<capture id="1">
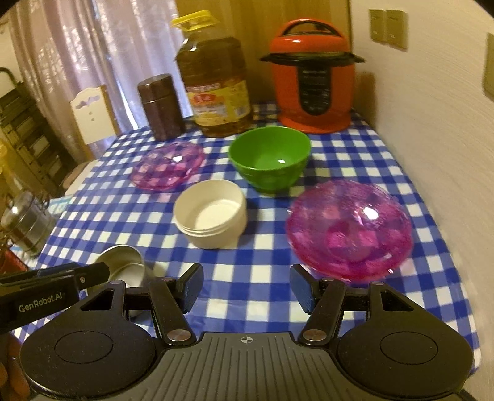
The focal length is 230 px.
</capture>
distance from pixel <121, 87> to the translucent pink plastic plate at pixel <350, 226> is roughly 181.3 centimeters
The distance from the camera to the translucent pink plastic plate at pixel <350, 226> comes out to 34.0 centimeters.
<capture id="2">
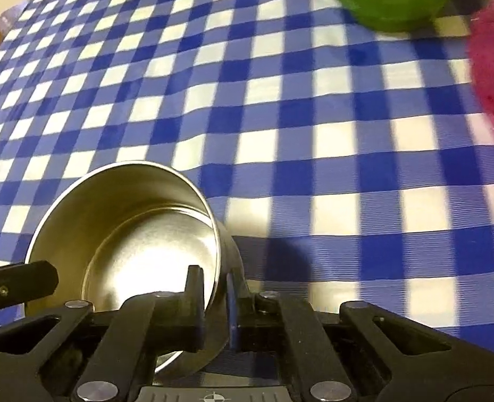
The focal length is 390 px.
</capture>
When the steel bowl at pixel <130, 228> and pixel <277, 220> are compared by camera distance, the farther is pixel <277, 220>.
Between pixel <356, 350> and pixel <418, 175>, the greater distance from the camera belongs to pixel <418, 175>.
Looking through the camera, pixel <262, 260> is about 23.8 centimeters away.
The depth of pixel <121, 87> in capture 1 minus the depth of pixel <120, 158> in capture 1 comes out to 73.7 centimeters.
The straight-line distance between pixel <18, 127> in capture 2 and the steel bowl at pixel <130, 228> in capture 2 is 28.7 centimeters.
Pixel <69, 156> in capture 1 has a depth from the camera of 183.9 centimeters.
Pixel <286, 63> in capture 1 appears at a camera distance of 43.4 centimeters.
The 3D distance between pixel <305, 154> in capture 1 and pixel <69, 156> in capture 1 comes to 249.2 centimeters.
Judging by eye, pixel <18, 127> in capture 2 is 39.4 centimeters from the camera.
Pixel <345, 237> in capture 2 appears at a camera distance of 23.0 centimeters.
